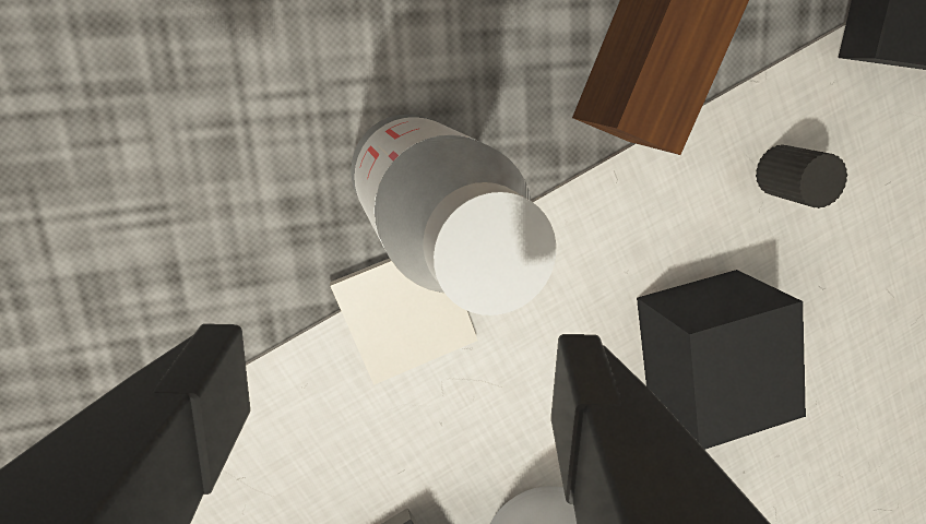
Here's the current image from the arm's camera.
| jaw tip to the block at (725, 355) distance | 19.6 cm |
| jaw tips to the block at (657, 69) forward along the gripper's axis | 14.6 cm |
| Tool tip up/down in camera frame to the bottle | Up |
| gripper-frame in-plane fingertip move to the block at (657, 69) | 8.0 cm right; 3.5 cm up |
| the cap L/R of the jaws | Right |
